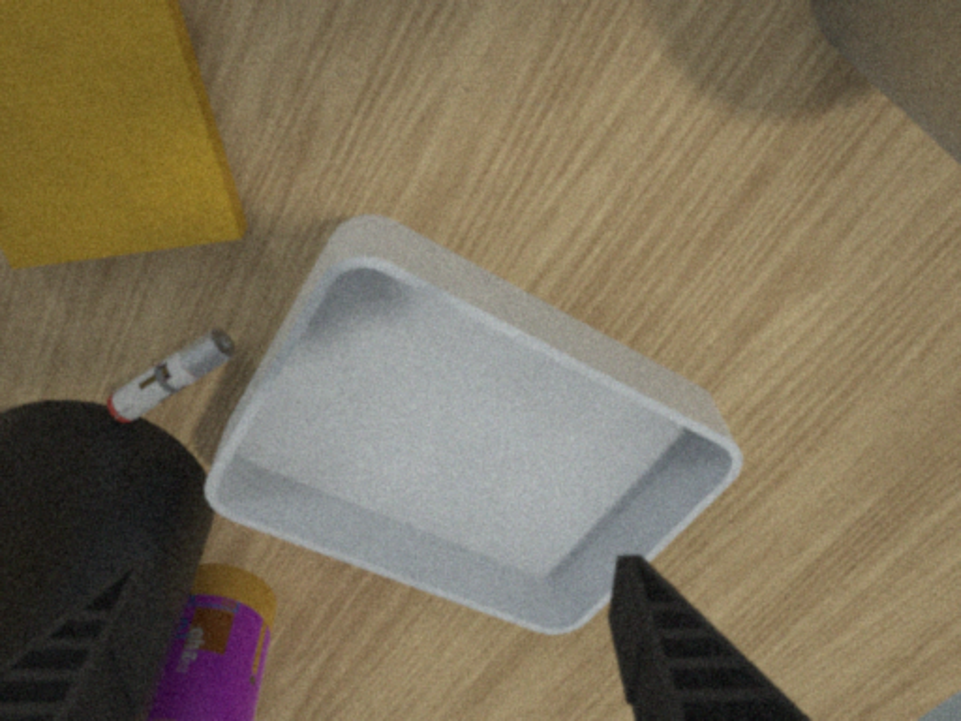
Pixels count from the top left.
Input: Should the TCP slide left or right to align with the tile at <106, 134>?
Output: left
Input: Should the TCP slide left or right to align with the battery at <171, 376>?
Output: left
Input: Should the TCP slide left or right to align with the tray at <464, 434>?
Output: right
